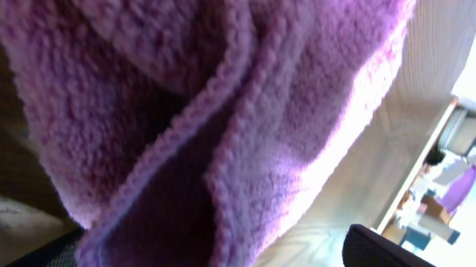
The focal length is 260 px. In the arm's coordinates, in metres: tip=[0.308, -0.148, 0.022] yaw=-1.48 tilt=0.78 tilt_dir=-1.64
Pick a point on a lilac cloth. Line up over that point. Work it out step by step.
Lilac cloth: pixel (201, 100)
Spot straight below the gripper: (166, 189)
Gap right in the picture ≈ -0.006 m (measured in the arm's xy plane; from this camera angle, the point appears right of the landing spot)
Gap up in the picture ≈ 0.056 m
Picture right, in the arm's axes = (cos(yaw), sin(yaw)) = (cos(-1.48), sin(-1.48)) = (0.091, -0.996)
Picture up, in the arm's axes = (-sin(yaw), cos(yaw)) = (0.996, 0.091)
Move = gap right × picture right + gap up × picture up = -0.006 × (0.091, -0.996) + 0.056 × (0.996, 0.091) = (0.055, 0.011) m
Target = tip + move = (0.308, -0.148) + (0.055, 0.011) = (0.363, -0.137) m
Length of the move = √(0.055² + 0.011²) = 0.056 m
Already lined up (within 0.02 m)? 0.056 ≥ 0.02, so no
